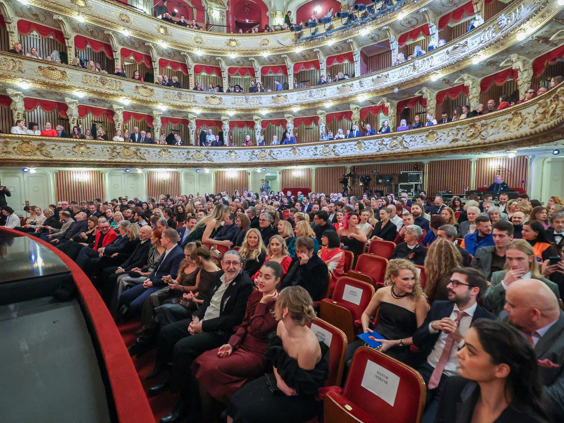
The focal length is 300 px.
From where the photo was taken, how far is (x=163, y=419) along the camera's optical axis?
233 centimetres

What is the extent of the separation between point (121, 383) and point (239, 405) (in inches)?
31.0

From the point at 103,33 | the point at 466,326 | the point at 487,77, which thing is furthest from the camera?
the point at 103,33

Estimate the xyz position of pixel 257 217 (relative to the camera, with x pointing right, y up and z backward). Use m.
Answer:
(-0.52, -0.14, -6.64)

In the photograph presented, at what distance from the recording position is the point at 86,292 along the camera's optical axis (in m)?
2.27

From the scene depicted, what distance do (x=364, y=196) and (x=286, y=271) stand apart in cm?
662

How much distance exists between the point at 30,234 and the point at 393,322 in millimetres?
8171

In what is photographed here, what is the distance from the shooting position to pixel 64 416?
4.49 ft

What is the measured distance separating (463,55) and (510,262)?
1157cm

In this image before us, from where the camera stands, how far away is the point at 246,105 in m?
18.6

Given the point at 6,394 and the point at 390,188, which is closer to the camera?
the point at 6,394

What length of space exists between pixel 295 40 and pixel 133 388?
19.6 metres

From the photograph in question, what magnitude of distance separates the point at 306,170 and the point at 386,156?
593 cm

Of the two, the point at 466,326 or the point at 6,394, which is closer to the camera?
the point at 6,394

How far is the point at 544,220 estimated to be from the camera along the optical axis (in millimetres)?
4030

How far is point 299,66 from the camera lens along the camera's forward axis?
1888 centimetres

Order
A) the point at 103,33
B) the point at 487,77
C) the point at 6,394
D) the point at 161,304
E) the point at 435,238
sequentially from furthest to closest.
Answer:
the point at 103,33 → the point at 487,77 → the point at 435,238 → the point at 161,304 → the point at 6,394

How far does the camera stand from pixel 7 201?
12754 millimetres

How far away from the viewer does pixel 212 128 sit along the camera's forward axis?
19674mm

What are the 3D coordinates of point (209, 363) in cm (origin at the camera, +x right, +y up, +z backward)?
(-54, -113, -226)

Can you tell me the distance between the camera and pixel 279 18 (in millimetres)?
20436

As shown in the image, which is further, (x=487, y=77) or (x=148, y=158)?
(x=148, y=158)

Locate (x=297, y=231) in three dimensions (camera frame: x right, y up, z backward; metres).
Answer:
(0.23, -0.28, -4.34)
